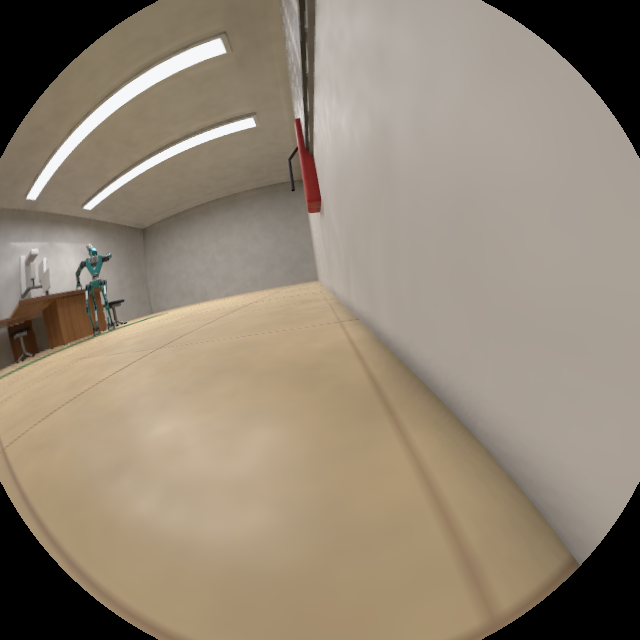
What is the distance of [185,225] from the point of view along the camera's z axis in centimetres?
571.0

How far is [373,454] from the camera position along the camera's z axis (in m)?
0.14

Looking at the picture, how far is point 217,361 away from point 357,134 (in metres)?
0.49

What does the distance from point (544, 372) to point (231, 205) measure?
7247 millimetres

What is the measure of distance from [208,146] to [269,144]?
1307 mm

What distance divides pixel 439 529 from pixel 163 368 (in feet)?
1.69

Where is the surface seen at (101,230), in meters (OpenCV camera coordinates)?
(-6.459, -2.646, 3.610)

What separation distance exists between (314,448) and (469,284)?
169mm

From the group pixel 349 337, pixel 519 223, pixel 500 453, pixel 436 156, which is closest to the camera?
pixel 519 223

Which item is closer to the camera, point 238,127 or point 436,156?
point 436,156

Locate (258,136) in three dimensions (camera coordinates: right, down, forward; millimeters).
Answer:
(-1228, -3664, 3090)

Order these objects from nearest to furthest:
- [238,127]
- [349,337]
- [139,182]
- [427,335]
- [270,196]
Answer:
[427,335], [349,337], [238,127], [139,182], [270,196]

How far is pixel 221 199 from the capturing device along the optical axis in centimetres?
561.1

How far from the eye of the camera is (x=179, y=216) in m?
5.63

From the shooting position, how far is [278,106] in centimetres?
230.6

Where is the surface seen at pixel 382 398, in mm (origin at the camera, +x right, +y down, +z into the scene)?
(64, 81, 206)

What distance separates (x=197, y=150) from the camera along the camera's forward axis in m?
2.92

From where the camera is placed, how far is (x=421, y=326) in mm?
212

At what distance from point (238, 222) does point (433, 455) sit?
6.95m

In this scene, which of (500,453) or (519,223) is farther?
(500,453)

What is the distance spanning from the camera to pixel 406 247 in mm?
215

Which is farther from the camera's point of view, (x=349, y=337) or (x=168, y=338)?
(x=168, y=338)

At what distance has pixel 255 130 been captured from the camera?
2868 millimetres
